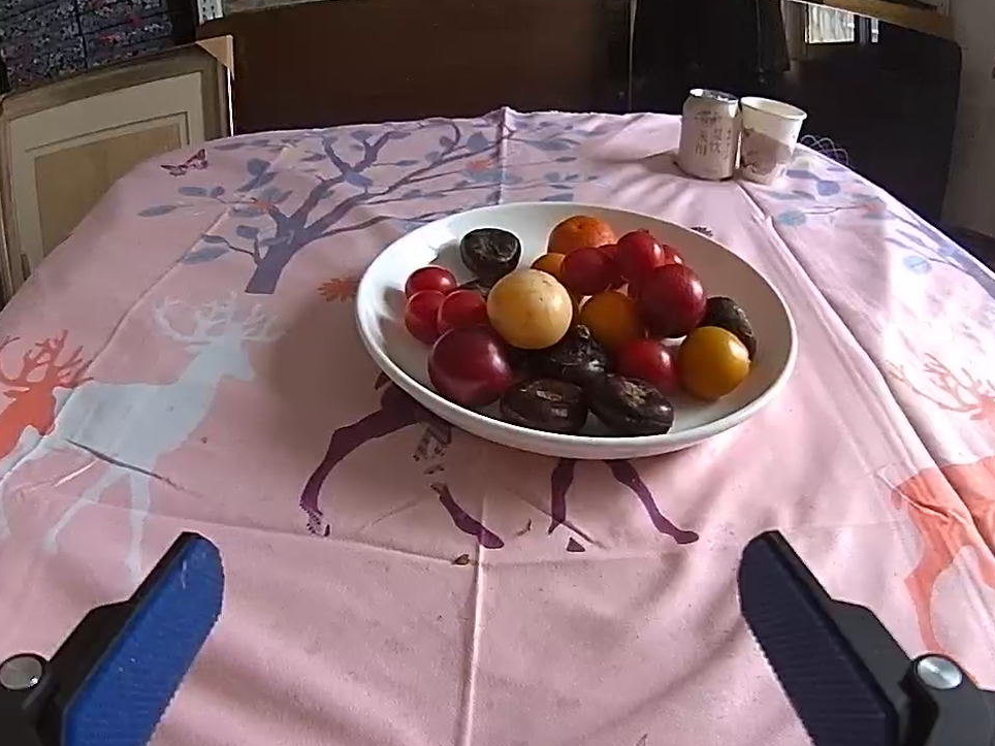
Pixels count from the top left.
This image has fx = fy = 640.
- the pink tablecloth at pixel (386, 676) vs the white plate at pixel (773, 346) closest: the pink tablecloth
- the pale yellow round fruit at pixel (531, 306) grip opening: 4 centimeters
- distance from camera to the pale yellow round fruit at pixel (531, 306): 30 centimeters
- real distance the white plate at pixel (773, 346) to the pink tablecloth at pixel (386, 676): 27 centimeters
